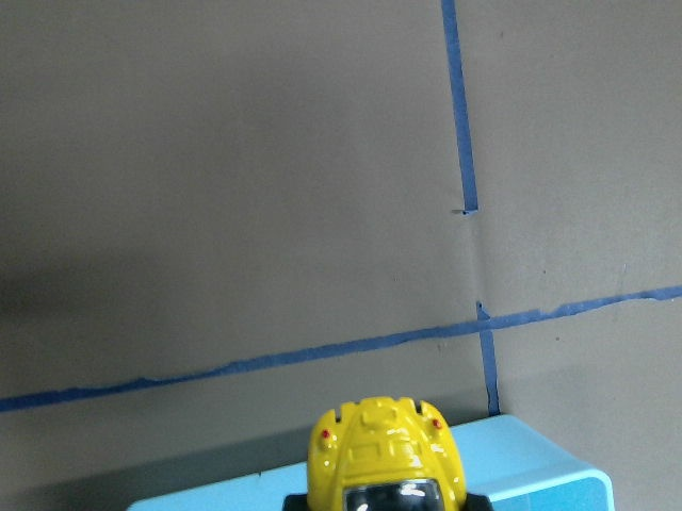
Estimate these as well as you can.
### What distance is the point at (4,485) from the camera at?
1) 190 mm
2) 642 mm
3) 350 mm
3

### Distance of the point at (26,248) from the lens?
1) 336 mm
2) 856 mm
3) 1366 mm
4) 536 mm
1

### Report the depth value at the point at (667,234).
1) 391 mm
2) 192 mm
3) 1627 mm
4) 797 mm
1

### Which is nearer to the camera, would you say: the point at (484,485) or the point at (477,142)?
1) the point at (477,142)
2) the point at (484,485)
2

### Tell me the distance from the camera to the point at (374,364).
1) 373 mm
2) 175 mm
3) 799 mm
1

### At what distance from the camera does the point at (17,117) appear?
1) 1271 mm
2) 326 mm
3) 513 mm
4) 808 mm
2

